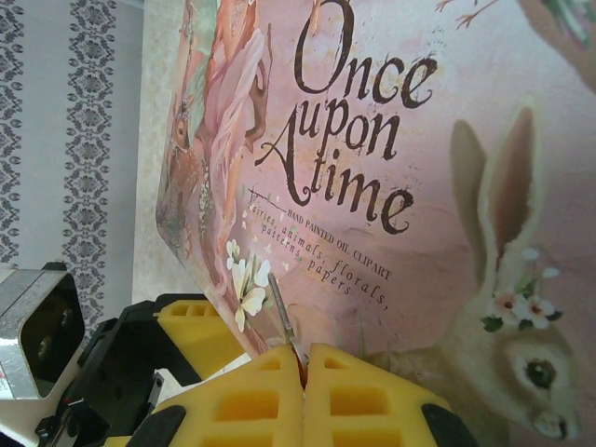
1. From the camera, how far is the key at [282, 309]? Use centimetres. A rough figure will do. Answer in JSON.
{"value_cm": 12}
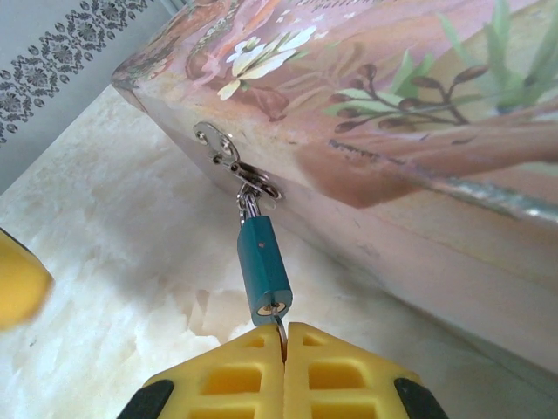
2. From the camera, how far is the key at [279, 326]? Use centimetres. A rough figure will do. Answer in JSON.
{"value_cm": 9}
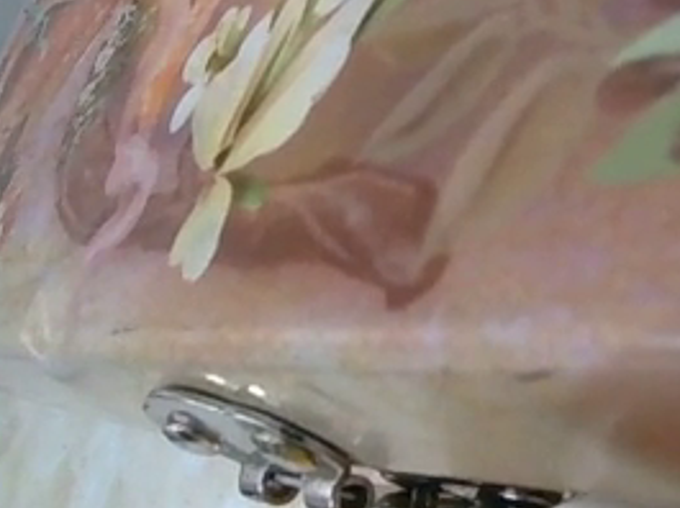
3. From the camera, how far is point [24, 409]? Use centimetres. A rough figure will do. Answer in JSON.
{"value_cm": 39}
